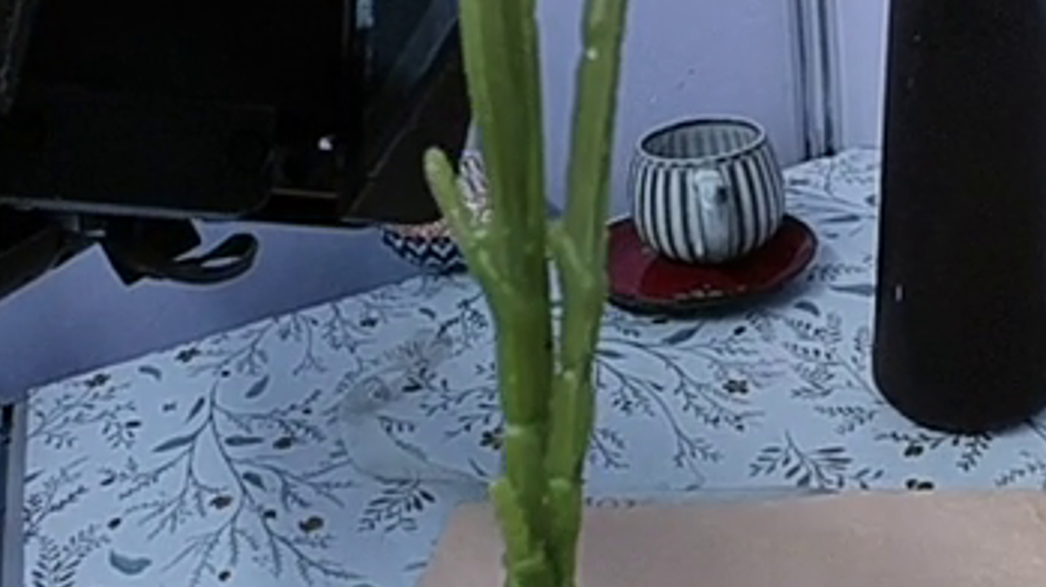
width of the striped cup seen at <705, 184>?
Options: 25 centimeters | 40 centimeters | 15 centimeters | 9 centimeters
9 centimeters
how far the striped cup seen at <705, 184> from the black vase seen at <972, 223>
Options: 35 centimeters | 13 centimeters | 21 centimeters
21 centimeters
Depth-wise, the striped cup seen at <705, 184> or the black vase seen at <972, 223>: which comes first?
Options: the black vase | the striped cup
the black vase
